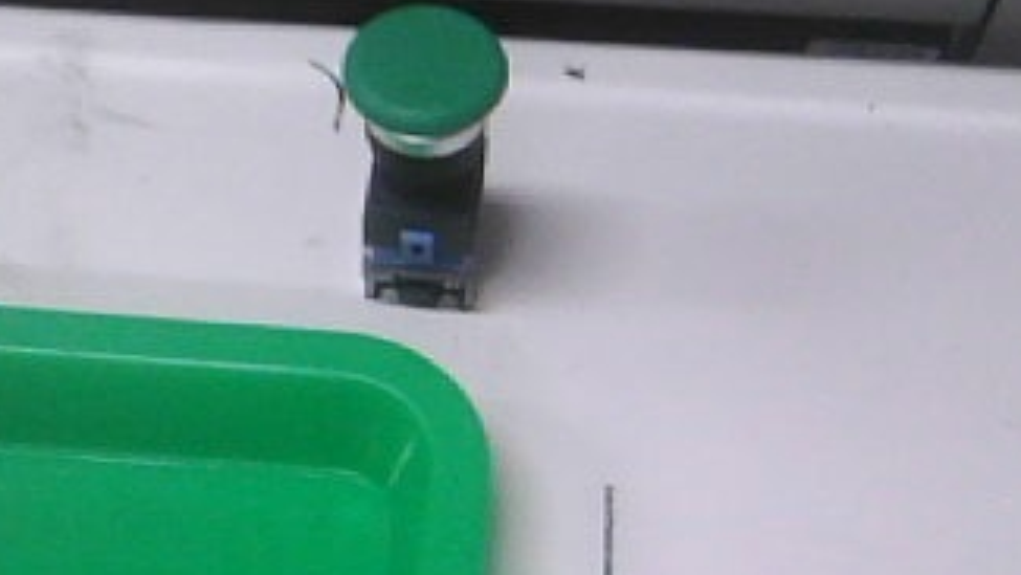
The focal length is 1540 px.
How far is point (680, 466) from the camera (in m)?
0.387
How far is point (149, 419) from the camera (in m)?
0.373
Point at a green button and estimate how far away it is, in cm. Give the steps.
Location: (428, 67)
Edge pixels: (343, 72), (507, 72)
Size in the image = 507 - 343 = 164 px
Actual size ≈ 3.7 cm
Distance from the camera = focal length × actual size / size in the image = 1540 × 3.7 / 164 = 34.7 cm
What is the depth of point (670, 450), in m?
0.389
